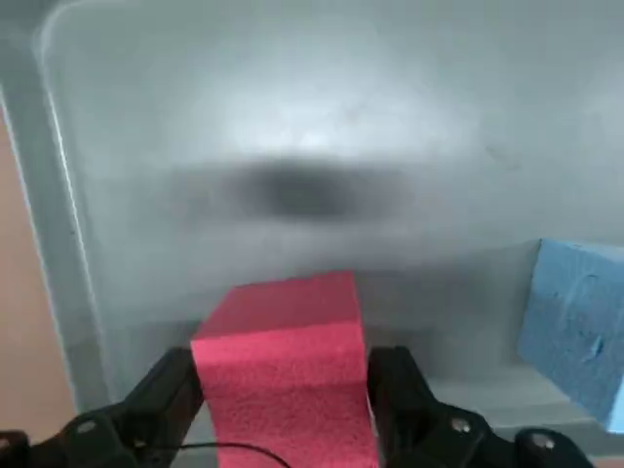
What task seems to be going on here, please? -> The gripper seems to be grasping a block in the tray.
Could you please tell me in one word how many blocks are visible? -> Two
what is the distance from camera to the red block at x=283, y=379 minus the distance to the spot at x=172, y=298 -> -6.6 centimeters
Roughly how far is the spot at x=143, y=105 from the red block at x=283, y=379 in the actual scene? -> 13.8 centimeters
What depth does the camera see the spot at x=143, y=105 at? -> 17.4 centimeters
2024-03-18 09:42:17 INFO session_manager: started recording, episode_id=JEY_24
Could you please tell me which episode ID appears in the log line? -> The episode ID is JEY_24.
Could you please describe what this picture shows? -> A black robotic gripper is positioned around a red block in a gray tray, with a blue block off to the right.
